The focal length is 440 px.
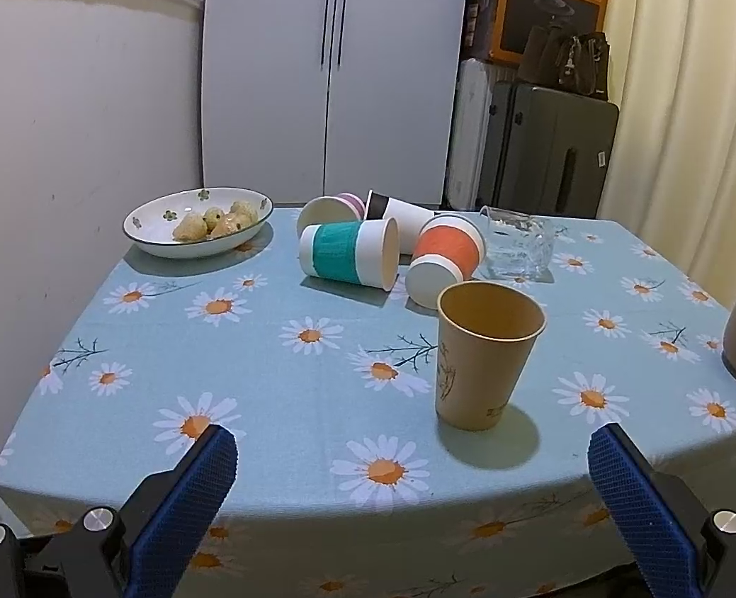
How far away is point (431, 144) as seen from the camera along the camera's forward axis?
1709 millimetres

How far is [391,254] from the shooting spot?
0.440m

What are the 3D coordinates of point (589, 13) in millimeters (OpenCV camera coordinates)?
(757, -1038, 1178)

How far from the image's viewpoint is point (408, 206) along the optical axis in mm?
507

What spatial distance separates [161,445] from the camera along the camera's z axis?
265 millimetres

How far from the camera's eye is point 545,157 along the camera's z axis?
125.2 cm

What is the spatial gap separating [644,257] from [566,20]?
1133 millimetres

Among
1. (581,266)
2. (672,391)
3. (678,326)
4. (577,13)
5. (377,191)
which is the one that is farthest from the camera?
(377,191)

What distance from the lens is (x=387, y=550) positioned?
261mm

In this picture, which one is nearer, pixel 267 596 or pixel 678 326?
pixel 267 596

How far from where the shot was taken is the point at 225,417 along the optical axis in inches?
11.58

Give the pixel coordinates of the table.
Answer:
(285, 401)

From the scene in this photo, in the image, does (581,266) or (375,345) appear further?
(581,266)

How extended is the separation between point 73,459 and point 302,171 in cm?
159.5

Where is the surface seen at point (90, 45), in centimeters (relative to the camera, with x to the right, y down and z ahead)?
(-61.6, -54.0, 68.6)

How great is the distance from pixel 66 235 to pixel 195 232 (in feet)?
1.506

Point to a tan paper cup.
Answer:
[487, 355]

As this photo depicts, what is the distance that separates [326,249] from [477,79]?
1369 mm

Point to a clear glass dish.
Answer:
[516, 245]

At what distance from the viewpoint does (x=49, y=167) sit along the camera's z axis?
0.639 m
